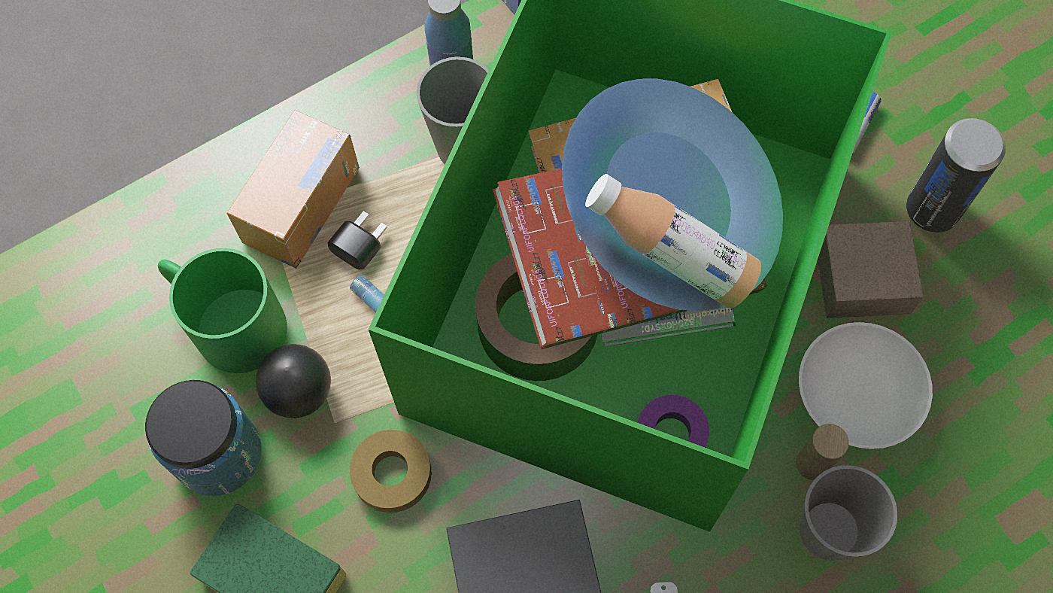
Measured in 3D, the distance from the can at (x=955, y=174) to the mug at (x=225, y=306) is 68.1 cm.
The distance from the camera to the spot at (x=681, y=51) is 116.9 cm.
By my estimate, the can at (x=955, y=174) is 110.5 cm from the camera.
In camera coordinates, the jar at (x=203, y=437) has a depth of 103.1 cm.
The z-distance from the camera to the spot at (x=910, y=305) is 115.5 cm.
